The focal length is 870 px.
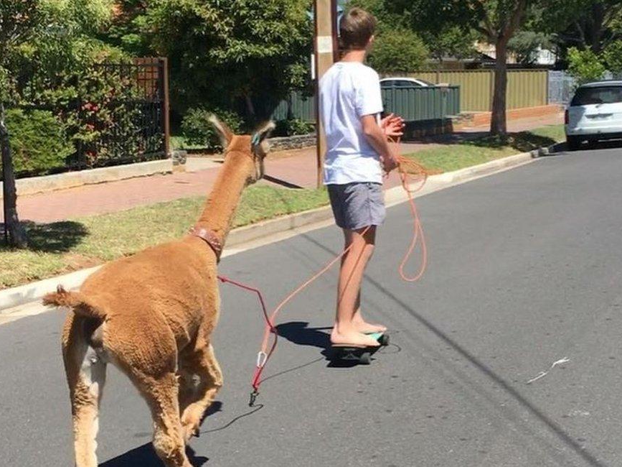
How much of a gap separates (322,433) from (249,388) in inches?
36.0

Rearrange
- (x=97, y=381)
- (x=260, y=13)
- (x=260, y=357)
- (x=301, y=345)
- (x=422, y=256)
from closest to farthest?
(x=97, y=381)
(x=260, y=357)
(x=301, y=345)
(x=422, y=256)
(x=260, y=13)

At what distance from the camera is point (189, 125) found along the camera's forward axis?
2033 centimetres

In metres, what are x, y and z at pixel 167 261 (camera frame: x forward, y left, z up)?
(3.86, 0.63, -0.13)

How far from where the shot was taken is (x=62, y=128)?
14.4 meters

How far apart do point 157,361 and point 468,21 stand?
67.6ft

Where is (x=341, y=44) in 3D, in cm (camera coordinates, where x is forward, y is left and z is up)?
(562, -19, 122)

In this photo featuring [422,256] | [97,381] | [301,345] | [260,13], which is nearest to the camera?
[97,381]

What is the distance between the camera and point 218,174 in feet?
14.2

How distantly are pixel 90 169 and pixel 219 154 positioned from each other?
5540 millimetres

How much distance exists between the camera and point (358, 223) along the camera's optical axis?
18.7 feet

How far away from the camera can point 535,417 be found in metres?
4.87

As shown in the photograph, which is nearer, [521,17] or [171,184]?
[171,184]

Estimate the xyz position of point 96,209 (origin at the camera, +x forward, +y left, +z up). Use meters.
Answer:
(11.94, 2.93, 0.33)

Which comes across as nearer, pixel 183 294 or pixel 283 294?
pixel 183 294

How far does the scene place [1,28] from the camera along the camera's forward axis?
28.1ft

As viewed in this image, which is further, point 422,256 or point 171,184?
point 171,184

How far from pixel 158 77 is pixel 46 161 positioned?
375cm

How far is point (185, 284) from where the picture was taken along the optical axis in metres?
3.77

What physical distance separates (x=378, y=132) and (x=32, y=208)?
25.5 ft

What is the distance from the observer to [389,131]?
568cm

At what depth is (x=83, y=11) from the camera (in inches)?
334

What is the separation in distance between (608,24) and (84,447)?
181 feet
